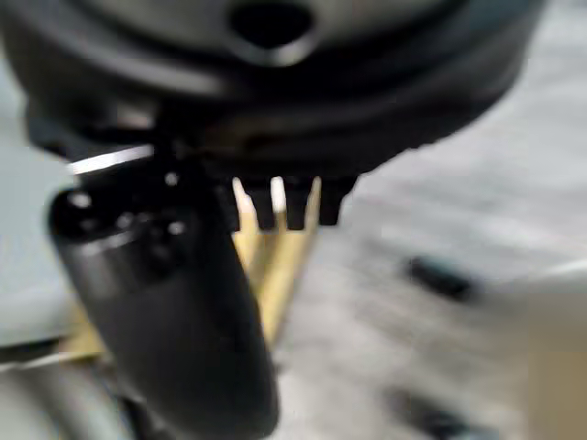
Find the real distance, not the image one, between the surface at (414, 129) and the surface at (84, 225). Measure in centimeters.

about 7.2 cm

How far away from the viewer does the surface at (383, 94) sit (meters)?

about 0.052 m

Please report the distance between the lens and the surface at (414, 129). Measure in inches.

about 2.4 in

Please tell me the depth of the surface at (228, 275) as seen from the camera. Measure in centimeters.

about 7.4 cm

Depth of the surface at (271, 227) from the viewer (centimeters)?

about 14.1 cm

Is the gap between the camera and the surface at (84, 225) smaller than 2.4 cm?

nope

